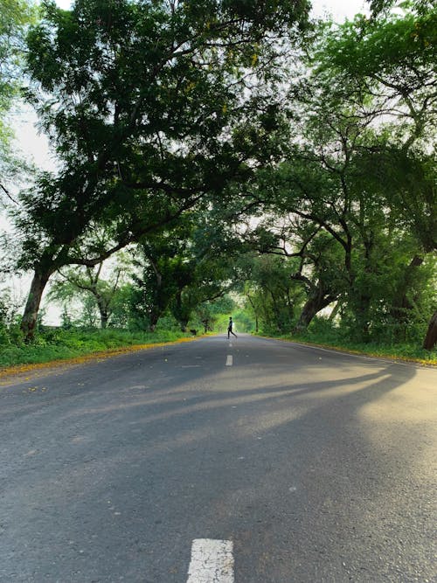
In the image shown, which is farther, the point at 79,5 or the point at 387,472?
the point at 79,5

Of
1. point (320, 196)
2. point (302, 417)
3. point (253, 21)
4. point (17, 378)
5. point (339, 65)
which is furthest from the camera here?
point (320, 196)

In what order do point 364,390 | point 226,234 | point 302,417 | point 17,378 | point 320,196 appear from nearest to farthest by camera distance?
point 302,417 < point 364,390 < point 17,378 < point 320,196 < point 226,234

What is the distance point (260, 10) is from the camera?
9.80 metres

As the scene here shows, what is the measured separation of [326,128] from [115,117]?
31.2 ft

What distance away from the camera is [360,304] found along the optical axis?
19359 mm

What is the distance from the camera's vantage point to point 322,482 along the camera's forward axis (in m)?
2.84

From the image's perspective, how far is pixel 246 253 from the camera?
28.9 meters

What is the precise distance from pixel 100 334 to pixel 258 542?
17929 mm

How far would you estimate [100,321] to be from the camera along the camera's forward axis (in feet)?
109

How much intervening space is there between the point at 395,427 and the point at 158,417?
8.87 feet

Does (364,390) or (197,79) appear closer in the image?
(364,390)

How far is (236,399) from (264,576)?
3822 millimetres

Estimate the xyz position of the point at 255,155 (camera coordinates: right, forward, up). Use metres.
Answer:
(1.34, 13.91, 4.91)

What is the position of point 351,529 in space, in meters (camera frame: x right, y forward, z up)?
(0.76, 2.19, -1.35)

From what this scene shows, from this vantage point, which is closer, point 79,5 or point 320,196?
point 79,5

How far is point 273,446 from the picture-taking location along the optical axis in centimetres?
363

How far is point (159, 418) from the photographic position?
4.55 m

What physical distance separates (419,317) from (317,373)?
10.5 metres

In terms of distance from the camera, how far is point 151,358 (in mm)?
11797

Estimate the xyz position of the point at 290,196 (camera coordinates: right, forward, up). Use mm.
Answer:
(3765, 20188, 4975)

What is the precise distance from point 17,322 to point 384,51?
47.4 ft

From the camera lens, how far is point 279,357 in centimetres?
1241
